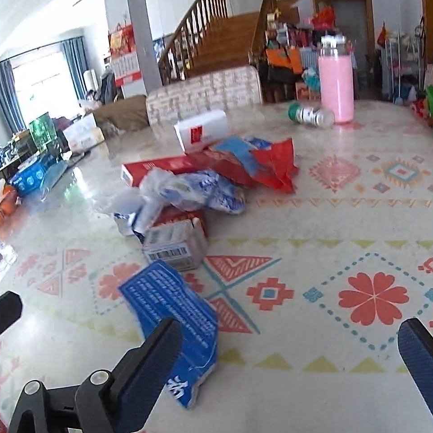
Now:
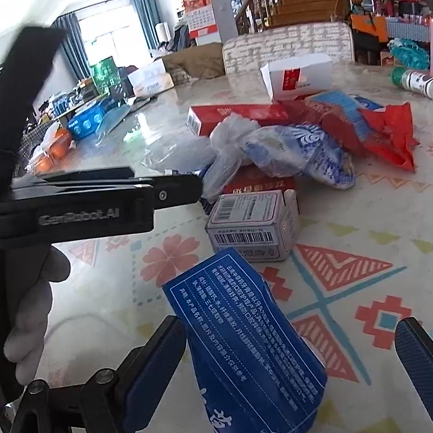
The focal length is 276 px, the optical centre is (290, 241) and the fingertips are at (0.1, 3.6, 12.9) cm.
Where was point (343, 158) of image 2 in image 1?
[235, 191]
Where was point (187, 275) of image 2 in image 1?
[133, 279]
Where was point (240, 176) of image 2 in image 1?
[163, 213]
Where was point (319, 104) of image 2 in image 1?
[216, 152]
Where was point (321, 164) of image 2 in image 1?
[219, 198]
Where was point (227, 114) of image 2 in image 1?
[150, 168]
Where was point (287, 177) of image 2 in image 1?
[195, 210]
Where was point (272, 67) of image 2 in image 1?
[181, 127]
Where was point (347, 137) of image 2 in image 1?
[238, 175]
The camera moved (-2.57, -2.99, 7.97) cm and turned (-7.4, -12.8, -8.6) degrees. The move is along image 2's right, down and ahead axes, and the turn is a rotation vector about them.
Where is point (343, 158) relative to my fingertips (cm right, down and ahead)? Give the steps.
Same point in image 1: (235, 191)
Lens distortion: too large to triangulate
Depth ≈ 21.4 cm
Right of the camera ≈ 4.3 cm
Down from the camera ≈ -6.7 cm
From the fingertips = (right, down, depth) - fingertips = (4.3, -6.7, 21.4) - (0.1, 3.6, 12.9) = (4.2, -10.3, 8.5) cm
Would the fingertips close on that exact spot? no
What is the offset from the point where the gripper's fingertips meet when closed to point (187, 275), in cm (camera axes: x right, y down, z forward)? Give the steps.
Same point in image 1: (133, 279)
Lens distortion: noticeable, but triangulation still works here
Without the rotation = (133, 279) rotated by (7.4, 12.8, 8.6) degrees = (206, 224)
Disparity in y = 224 - 275 = -51 px
Pixels from centre = 224 - 241 = -17 px
Depth = (focal length · move down - pixels from centre · move ahead) / disparity = (276 · (-2.99) - (-17) · 7.97) / (-51) = (-825.24 - (-135.49)) / (-51) = -689.75 / (-51) = 13.5 cm
Right of the camera ≈ -5.3 cm
Down from the camera ≈ 1.8 cm
From the fingertips = (right, down, depth) - fingertips = (-5.3, 1.8, 13.5) - (0.1, 3.6, 12.9) = (-5.4, -1.8, 0.6) cm
Would the fingertips close on that exact spot? no
